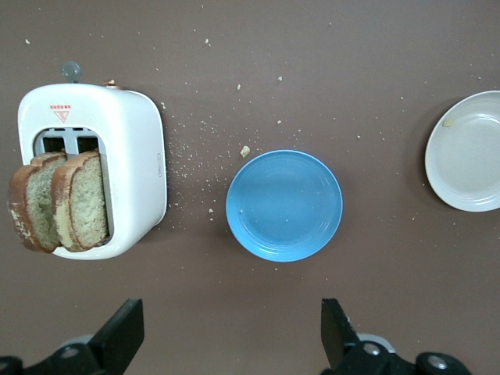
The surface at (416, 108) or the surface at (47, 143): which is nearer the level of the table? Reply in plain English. The surface at (416, 108) is lower.
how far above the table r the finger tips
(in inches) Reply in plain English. The tips are 14.7 inches up.
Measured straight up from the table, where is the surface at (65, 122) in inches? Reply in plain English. It's 6.4 inches up.
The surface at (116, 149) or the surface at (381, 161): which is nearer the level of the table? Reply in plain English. It's the surface at (381, 161).
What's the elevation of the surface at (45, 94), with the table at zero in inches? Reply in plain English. It's 6.3 inches up.
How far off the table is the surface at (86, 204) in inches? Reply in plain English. Its height is 7.5 inches.
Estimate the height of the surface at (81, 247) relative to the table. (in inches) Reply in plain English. It's 8.4 inches up.
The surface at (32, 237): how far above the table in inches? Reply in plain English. Its height is 8.9 inches.
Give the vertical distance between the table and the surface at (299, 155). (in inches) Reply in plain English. It's 0.8 inches up.
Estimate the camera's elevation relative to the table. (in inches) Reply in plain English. The camera is at 20.4 inches.
